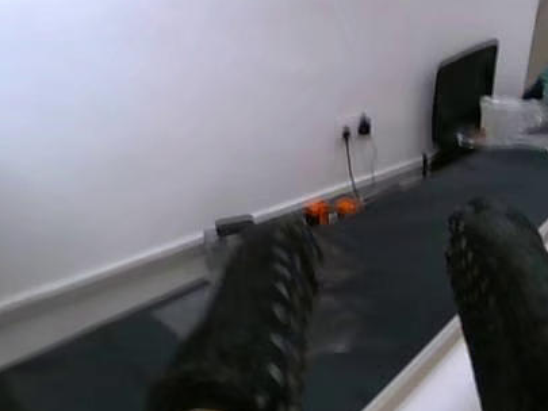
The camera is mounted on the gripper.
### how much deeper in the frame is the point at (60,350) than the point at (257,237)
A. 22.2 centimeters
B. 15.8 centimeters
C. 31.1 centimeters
A.

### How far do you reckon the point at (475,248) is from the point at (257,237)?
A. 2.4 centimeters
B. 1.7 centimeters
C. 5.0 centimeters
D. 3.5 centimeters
D.

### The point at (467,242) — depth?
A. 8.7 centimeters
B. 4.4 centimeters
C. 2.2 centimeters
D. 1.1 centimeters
A.

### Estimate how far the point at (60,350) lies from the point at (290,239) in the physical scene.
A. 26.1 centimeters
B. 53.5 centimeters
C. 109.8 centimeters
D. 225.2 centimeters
A.

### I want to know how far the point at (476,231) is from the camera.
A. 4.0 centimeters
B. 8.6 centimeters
B.

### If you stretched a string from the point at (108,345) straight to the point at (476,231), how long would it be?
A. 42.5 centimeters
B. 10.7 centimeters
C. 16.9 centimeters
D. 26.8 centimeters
D.

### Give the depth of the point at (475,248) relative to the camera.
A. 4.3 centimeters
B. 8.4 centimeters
B.

